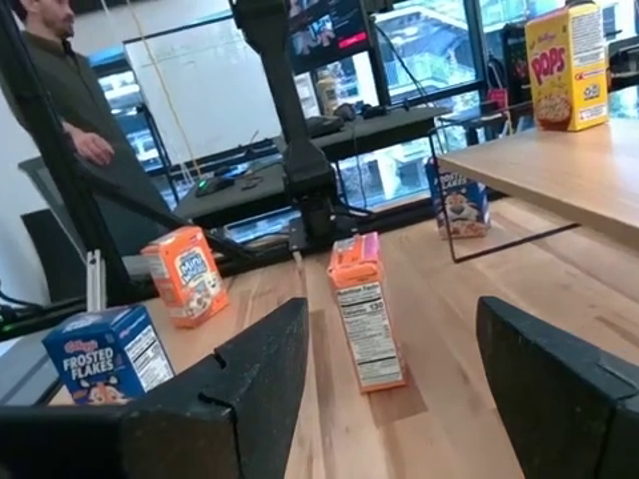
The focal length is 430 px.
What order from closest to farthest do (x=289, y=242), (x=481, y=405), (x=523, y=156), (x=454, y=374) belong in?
(x=481, y=405) → (x=454, y=374) → (x=523, y=156) → (x=289, y=242)

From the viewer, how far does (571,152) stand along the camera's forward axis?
376mm

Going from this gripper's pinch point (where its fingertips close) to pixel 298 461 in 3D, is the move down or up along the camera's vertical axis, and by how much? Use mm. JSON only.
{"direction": "down", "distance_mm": 150}

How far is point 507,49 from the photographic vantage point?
2.137 m

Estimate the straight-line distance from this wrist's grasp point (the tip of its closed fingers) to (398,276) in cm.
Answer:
48.6

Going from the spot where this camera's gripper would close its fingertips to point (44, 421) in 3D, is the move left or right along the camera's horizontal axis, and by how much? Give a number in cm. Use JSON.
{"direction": "left", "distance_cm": 4.3}

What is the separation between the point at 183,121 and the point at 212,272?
6.784 ft

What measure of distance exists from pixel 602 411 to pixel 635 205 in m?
0.234

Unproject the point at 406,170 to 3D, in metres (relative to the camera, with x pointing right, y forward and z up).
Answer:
(0.463, 2.253, 0.362)

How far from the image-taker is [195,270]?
2.011ft

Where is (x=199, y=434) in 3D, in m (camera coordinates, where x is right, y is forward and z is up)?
(-0.014, 0.052, -0.023)

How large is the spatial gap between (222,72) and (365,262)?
2.341 m

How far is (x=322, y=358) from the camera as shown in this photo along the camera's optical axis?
450 mm

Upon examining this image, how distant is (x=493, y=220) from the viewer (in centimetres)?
67.6

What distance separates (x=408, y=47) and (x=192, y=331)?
3056 mm

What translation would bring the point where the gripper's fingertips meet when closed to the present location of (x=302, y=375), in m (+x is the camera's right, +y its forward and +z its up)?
(-0.024, -0.008, -0.013)

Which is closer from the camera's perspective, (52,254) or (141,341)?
(141,341)

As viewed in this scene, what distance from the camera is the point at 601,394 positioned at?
0.057m

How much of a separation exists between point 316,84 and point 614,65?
6.809ft

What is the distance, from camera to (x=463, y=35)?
10.112ft

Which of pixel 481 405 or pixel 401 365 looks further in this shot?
pixel 401 365

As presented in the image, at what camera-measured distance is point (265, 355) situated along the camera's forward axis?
75 mm

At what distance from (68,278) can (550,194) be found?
2.922m

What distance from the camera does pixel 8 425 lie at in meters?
0.038

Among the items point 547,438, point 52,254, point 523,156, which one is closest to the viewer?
point 547,438

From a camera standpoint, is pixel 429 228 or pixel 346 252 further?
pixel 429 228

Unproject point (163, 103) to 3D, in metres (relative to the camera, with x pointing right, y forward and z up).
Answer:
(-0.864, 2.477, 0.760)
